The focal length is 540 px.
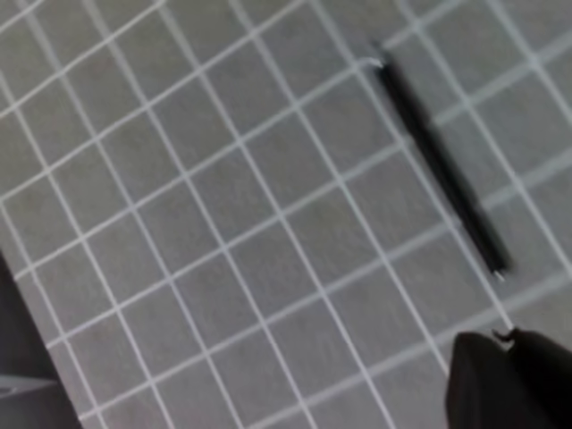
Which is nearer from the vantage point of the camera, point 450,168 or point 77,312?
point 450,168

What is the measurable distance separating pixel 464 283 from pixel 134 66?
0.759ft

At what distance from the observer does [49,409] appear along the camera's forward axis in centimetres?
56.0

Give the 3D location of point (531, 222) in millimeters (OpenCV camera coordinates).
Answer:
(132, -4, 284)

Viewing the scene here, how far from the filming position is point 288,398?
30.8cm

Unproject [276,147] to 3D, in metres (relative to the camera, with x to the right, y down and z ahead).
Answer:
(0.000, -0.047, 0.310)

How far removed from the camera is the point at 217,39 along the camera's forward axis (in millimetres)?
318

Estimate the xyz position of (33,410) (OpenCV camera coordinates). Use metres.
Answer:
(-0.241, 0.179, 0.544)

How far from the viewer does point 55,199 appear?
0.347 meters

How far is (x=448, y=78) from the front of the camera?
0.292 m

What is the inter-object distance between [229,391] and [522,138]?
212 millimetres

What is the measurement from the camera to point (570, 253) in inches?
11.04

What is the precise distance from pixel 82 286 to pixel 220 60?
16.3 cm

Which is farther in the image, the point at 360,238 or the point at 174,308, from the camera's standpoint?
the point at 174,308

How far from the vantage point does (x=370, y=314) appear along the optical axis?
299 millimetres

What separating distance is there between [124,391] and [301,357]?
11.2 centimetres

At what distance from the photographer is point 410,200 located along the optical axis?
0.969ft

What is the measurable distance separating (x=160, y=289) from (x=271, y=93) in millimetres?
134

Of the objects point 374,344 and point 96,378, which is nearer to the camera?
point 374,344

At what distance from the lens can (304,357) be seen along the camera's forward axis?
0.306 m

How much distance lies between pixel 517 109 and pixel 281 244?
0.143m
